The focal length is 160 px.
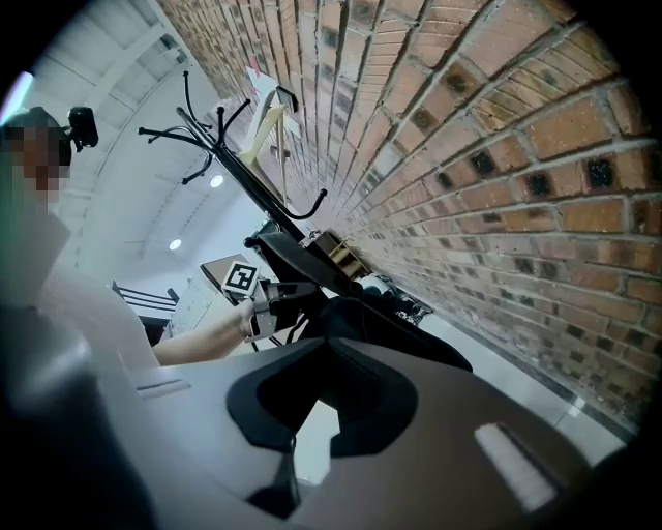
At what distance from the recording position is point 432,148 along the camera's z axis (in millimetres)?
227

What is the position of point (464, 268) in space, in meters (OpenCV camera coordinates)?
(0.428, 0.014, 0.414)

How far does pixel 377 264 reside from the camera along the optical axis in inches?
61.72

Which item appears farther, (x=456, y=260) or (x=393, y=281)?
(x=393, y=281)

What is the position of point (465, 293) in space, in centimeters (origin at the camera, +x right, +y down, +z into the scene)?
(52.9, 11.6, 50.2)

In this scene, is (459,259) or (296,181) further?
(296,181)

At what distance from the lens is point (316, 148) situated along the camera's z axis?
593mm

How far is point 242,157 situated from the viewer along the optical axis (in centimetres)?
33.7

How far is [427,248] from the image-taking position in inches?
21.14

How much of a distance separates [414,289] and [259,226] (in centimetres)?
575.1

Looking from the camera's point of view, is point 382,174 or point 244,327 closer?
point 244,327

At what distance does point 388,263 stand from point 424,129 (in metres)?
1.025

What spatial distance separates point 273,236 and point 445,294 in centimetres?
81.5

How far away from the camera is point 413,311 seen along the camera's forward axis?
1.116 meters

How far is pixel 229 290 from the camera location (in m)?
0.272

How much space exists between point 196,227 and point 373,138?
7004 mm

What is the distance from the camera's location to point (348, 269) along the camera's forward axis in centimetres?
203.4
